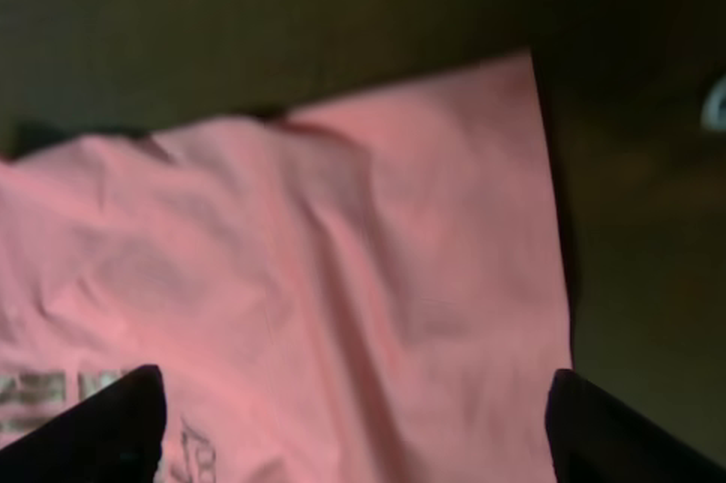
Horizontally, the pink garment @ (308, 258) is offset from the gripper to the left.
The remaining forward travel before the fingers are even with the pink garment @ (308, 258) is 152 mm.
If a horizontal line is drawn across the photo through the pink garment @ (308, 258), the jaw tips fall below it.
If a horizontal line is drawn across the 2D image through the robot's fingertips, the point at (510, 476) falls below it.
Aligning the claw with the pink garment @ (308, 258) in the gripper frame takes 26 mm left and 48 mm down.
